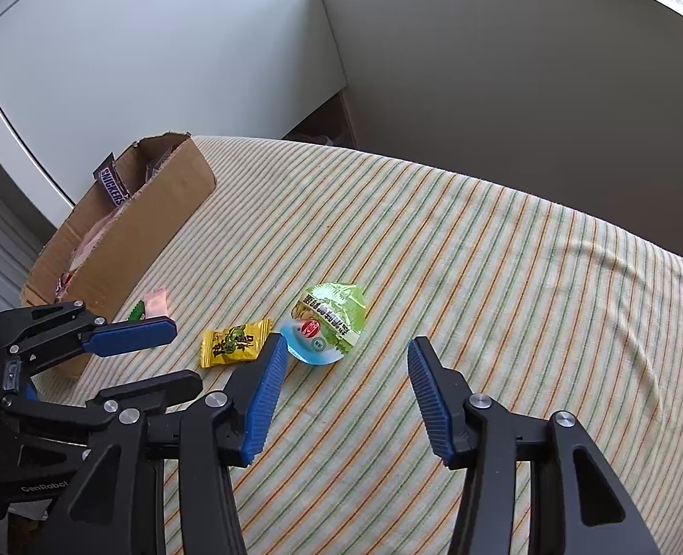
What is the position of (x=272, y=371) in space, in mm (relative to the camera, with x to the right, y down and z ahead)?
(-24, 32, 98)

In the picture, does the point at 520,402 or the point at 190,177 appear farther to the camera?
the point at 190,177

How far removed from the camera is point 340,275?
18.7cm

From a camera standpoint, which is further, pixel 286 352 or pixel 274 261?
pixel 274 261

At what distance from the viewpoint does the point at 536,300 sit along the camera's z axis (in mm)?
144

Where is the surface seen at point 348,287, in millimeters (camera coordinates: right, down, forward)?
(4, 5, 166)

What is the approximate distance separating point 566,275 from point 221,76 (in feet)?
1.743

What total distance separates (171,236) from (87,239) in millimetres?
121

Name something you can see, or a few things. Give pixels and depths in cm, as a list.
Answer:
- yellow candy packet [234, 343]: 16.8 cm
- striped tabletop [515, 269]: 15.7 cm
- jelly cup [327, 321]: 15.1 cm

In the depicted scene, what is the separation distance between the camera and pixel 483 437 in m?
0.062

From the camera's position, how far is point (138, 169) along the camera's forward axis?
0.319m

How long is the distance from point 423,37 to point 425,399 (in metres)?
0.618

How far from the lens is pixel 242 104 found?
453 millimetres

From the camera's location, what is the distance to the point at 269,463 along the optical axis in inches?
5.29

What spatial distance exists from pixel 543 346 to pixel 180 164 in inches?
11.86

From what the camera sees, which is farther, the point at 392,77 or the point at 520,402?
the point at 392,77

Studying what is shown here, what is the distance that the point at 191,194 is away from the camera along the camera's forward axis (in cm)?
25.5

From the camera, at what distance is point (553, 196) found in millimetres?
539
